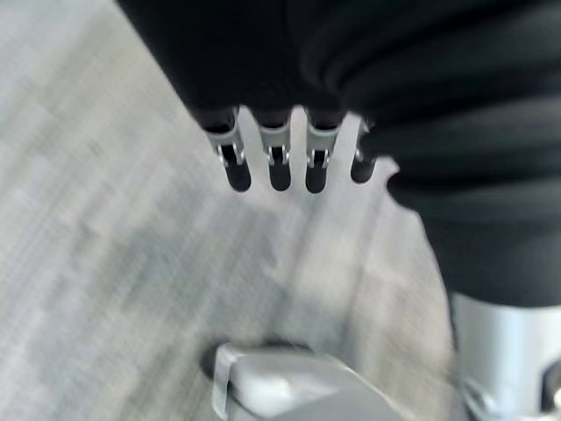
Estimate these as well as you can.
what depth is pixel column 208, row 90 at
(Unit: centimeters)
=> About 8.2 centimeters from the camera.
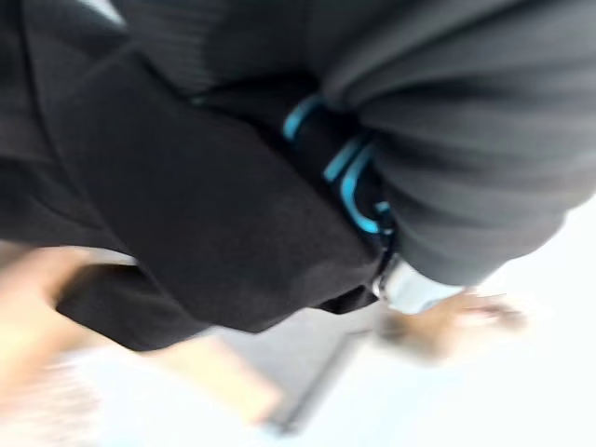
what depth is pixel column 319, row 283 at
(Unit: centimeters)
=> About 8.3 centimeters from the camera.
